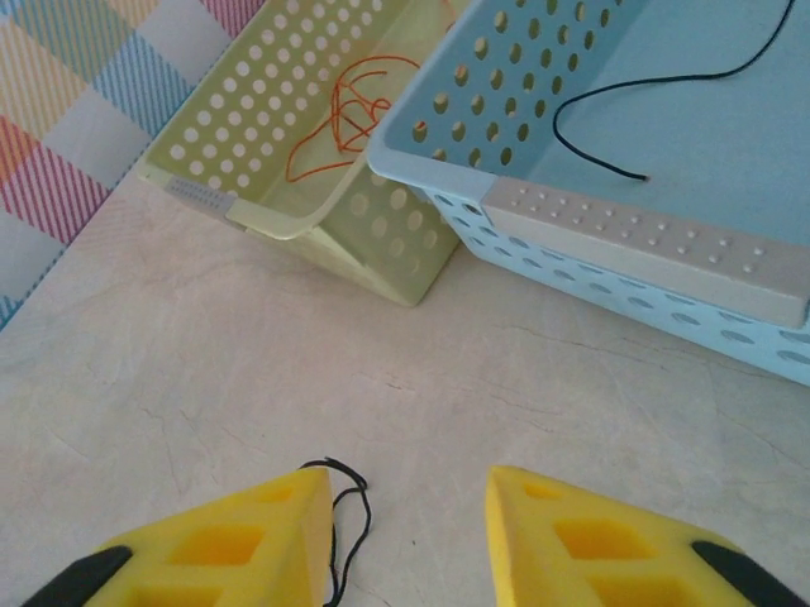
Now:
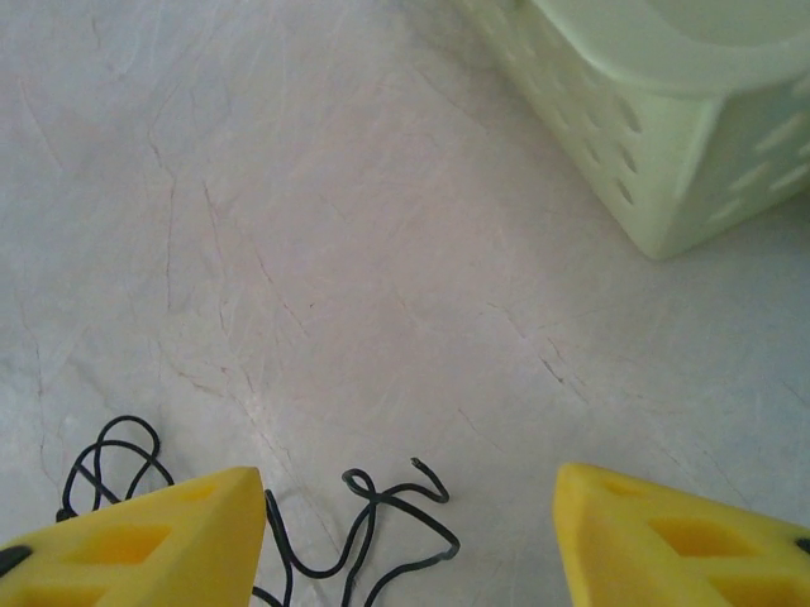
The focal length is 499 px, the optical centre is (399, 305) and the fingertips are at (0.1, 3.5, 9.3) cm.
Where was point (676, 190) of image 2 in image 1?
[362, 266]
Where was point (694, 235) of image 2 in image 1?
[416, 284]
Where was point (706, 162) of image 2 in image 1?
[353, 250]
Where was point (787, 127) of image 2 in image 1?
[378, 222]
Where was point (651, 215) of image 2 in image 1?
[381, 285]
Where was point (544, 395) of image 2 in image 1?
[394, 399]
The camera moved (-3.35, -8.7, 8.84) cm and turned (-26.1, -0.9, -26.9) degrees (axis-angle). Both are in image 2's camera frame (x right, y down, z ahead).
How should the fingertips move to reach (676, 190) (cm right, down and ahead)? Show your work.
Same point in image 1: (362, 266)
Lens distortion: small
Without the rotation = (362, 266) rotated by (26.1, 0.9, 26.9) degrees = (449, 6)
Shift in x = 449 − 676 = -227 px
Pixels from centre = 449 − 399 = 50 px
Depth = (focal length × move right − pixels from centre × move ahead) / shift = (499 × (-3.35) − 50 × 8.84) / (-227) = (-1671.65 − 442) / (-227) = -2113.65 / (-227) = 9.3 cm
Right of the camera = (x − centre x) × depth / focal length = (676 − 399) × 9.3 / 499 = 5.2 cm
Down from the camera = (y − centre y) × depth / focal length = (190 − 305) × 9.3 / 499 = -2.1 cm
From the fingertips = (right, down, depth) − fingertips = (5.2, -2.1, 9.3) − (0.1, 3.5, 9.3) = (5.1, -5.6, 0.0) cm
Between the fingers? no
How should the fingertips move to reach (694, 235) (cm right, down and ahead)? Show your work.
Same point in image 1: (416, 284)
Lens distortion: small
Without the rotation = (416, 284) rotated by (26.1, 0.9, 26.9) degrees = (493, 58)
Shift in x = 493 − 694 = -201 px
Pixels from centre = 493 − 399 = 94 px
Depth = (focal length × move right − pixels from centre × move ahead) / shift = (499 × (-3.35) − 94 × 8.84) / (-201) = (-1671.65 − 830.96) / (-201) = -2502.61 / (-201) = 12.5 cm
Right of the camera = (x − centre x) × depth / focal length = (694 − 399) × 12.5 / 499 = 7.4 cm
Down from the camera = (y − centre y) × depth / focal length = (235 − 305) × 12.5 / 499 = -1.8 cm
From the fingertips = (right, down, depth) − fingertips = (7.4, -1.8, 12.5) − (0.1, 3.5, 9.3) = (7.3, -5.3, 3.2) cm
Between the fingers? no
